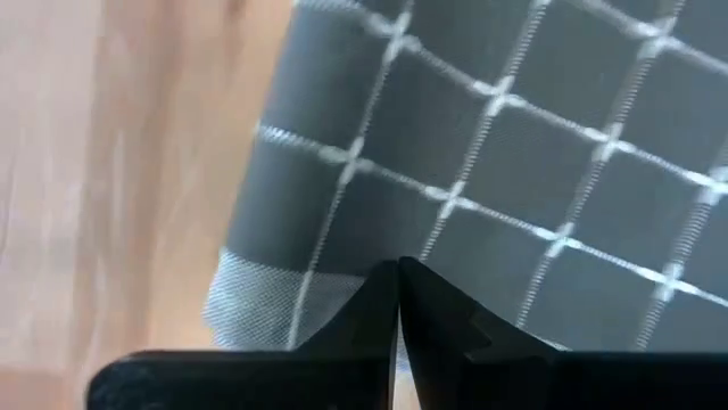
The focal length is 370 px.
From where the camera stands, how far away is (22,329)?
0.353ft

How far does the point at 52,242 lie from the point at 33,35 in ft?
0.18

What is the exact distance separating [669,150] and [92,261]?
0.18 m

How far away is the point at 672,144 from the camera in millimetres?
116

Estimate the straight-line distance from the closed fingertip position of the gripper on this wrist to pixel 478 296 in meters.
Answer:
0.03

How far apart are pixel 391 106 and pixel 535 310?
0.08 metres

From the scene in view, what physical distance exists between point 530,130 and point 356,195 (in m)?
0.06

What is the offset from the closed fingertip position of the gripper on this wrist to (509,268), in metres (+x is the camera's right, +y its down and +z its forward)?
(0.034, -0.001, 0.005)

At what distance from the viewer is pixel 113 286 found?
4.32 inches

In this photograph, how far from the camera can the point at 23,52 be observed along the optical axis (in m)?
0.10

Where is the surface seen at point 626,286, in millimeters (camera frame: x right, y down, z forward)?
(86, 26, 121)

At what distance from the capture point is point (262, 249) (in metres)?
0.10

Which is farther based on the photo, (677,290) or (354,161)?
(677,290)

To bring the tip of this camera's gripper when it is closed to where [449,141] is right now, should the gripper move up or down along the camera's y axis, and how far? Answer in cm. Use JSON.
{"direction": "up", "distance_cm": 3.8}

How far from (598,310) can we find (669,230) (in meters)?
0.04

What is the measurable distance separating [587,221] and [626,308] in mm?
34

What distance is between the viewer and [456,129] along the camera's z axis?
0.10 meters

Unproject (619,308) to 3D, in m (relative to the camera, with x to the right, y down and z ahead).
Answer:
(0.084, 0.033, 0.122)

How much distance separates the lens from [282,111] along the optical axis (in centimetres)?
9.4

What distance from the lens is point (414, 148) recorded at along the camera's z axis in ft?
0.34

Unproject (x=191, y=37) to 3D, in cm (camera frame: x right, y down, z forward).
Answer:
(-4.9, -4.8, 10.2)

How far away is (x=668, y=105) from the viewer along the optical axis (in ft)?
0.37

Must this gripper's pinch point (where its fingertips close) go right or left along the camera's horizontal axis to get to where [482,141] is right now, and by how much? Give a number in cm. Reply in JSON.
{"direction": "right", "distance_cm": 2.3}
